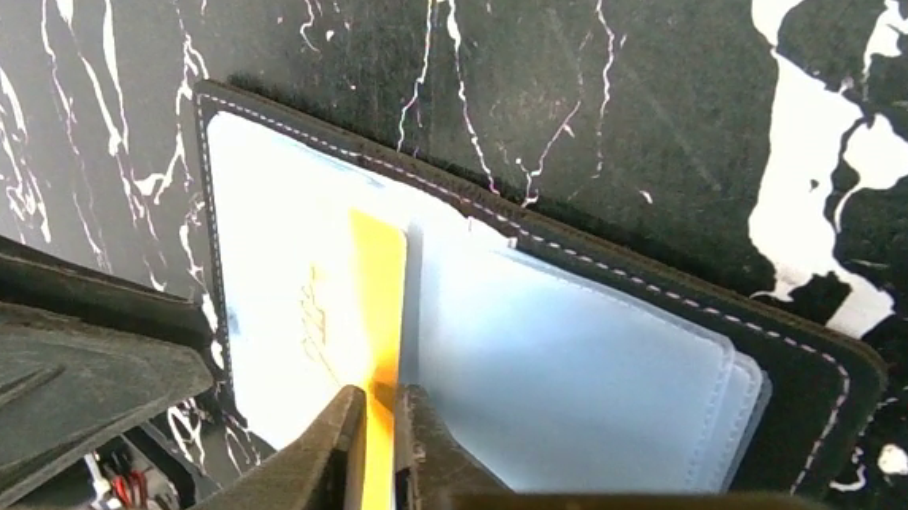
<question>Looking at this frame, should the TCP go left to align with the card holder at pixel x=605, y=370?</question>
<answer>no</answer>
